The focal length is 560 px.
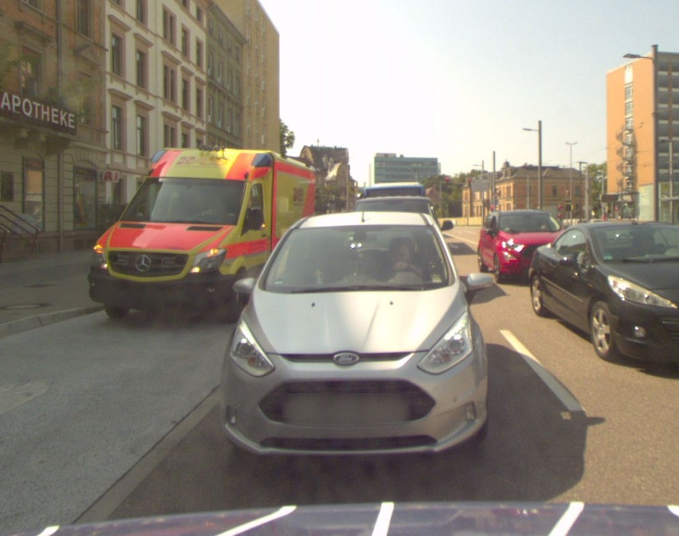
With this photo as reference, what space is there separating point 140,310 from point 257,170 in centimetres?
308

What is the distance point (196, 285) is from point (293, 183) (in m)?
4.06

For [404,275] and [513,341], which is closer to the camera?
[404,275]

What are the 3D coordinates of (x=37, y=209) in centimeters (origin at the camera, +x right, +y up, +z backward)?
(-1121, 230, -2212)

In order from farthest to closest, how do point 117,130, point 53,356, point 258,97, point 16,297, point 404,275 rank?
point 258,97 > point 117,130 > point 16,297 > point 53,356 > point 404,275

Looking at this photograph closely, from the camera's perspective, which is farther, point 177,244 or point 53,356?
point 177,244

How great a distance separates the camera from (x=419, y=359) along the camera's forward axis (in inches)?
132

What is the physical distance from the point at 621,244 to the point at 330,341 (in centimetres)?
441

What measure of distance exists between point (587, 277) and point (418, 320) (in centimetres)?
400

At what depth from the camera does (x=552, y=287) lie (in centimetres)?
670

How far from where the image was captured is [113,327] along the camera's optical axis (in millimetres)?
8459

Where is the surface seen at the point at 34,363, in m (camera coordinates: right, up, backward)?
(-3.31, -1.03, -6.61)

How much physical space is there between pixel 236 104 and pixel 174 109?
13.5 m

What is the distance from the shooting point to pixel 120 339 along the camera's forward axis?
781cm

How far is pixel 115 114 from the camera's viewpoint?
92.5 feet

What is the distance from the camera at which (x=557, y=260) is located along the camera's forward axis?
718 centimetres

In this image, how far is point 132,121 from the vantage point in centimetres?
2891

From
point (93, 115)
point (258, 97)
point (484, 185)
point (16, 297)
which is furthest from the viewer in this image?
point (484, 185)

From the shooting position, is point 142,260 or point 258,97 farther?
point 258,97

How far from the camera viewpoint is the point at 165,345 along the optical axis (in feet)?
24.5

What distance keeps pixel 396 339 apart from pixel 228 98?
4428 cm

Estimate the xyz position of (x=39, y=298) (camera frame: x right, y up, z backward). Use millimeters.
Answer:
(-5764, -540, -11578)

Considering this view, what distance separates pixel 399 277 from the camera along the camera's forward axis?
4.97m
